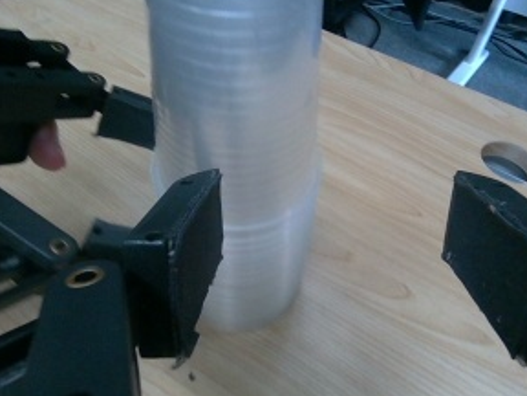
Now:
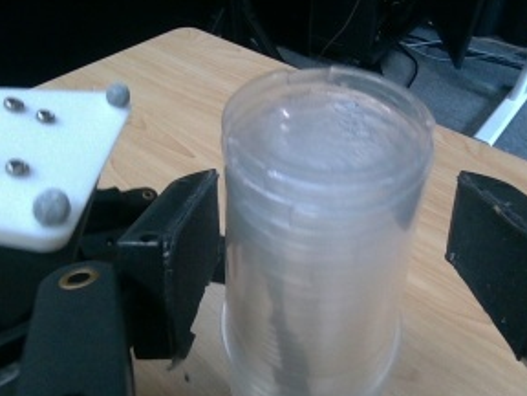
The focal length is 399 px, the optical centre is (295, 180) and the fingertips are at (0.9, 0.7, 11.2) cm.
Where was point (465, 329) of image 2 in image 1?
[398, 220]
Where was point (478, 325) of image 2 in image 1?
[410, 218]
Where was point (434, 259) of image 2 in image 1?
[377, 166]
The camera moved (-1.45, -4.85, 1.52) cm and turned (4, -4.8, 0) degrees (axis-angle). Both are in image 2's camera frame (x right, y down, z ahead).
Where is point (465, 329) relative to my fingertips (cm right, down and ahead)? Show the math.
Same point in image 1: (398, 220)
Lens distortion: small
With the camera's turn undone = (398, 220) rotated by (-4, 4.8, 0) degrees = (436, 250)
Disparity in y = 250 − 329 = -79 px
Pixels from centre = 250 − 180 = 70 px
Depth = (focal length × move down − pixels from centre × move ahead) / disparity = (399 × (-4.85) − 70 × 1.52) / (-79) = (-1935.15 − 106.4) / (-79) = -2041.55 / (-79) = 25.8 cm
Right of the camera = (x − centre x) × depth / focal length = (465 − 295) × 25.8 / 399 = 11.0 cm
Down from the camera = (y − centre y) × depth / focal length = (329 − 180) × 25.8 / 399 = 9.6 cm
From the fingertips = (right, down, depth) − fingertips = (11.0, 9.6, 25.8) − (0.9, 0.7, 11.2) = (10.1, 8.9, 14.6) cm
Is that point where the fingertips would close? no
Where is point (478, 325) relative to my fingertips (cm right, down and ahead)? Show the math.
Same point in image 1: (410, 218)
Lens distortion: small
With the camera's turn undone = (410, 218) rotated by (-4, 4.8, 0) degrees = (448, 248)
Disparity in y = 248 − 325 = -77 px
Pixels from centre = 248 − 180 = 68 px
Depth = (focal length × move down − pixels from centre × move ahead) / disparity = (399 × (-4.85) − 68 × 1.52) / (-77) = (-1935.15 − 103.36) / (-77) = -2038.51 / (-77) = 26.5 cm
Right of the camera = (x − centre x) × depth / focal length = (478 − 295) × 26.5 / 399 = 12.2 cm
Down from the camera = (y − centre y) × depth / focal length = (325 − 180) × 26.5 / 399 = 9.6 cm
From the fingertips = (right, down, depth) − fingertips = (12.2, 9.6, 26.5) − (0.9, 0.7, 11.2) = (11.3, 8.9, 15.3) cm
Is that point where the fingertips would close? no
